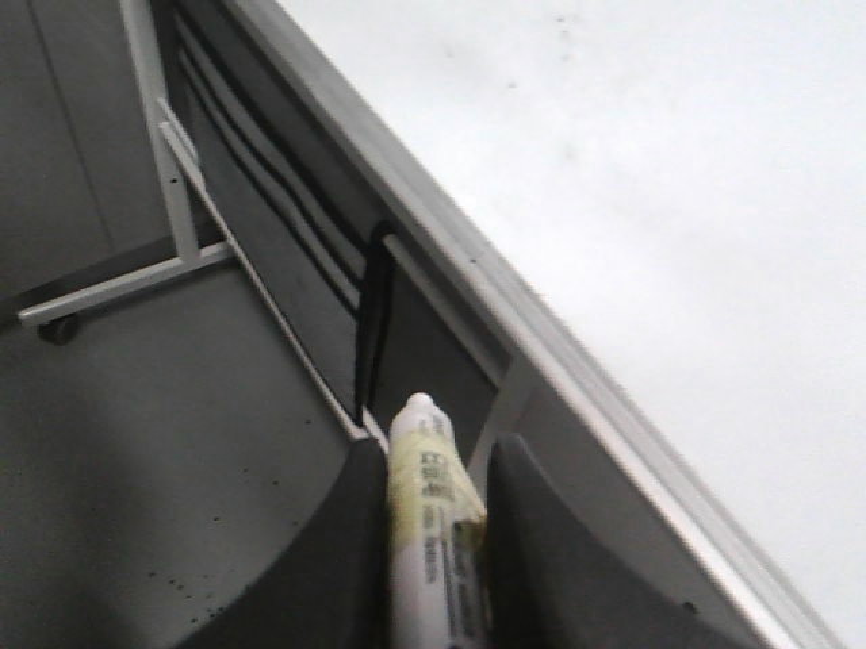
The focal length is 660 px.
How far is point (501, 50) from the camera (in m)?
0.304
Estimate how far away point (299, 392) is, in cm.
120.3
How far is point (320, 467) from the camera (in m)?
1.126
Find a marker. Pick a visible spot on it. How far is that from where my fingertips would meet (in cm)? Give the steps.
Where the fingertips would meet: at (442, 489), depth ≈ 11.7 cm
Marker: at (429, 507), depth ≈ 9.8 cm
Ahead = object depth - fingertip depth = 9.8 - 11.7 = -1.9 cm
Right of the fingertips ≈ -0.2 cm
Down from the fingertips ≈ -0.3 cm
Total distance = √(ahead² + right² + down²) = √((-1.9)² + (-0.2)² + (-0.3)²) = 1.9 cm
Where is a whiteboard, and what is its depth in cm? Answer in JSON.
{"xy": [650, 203], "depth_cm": 26.0}
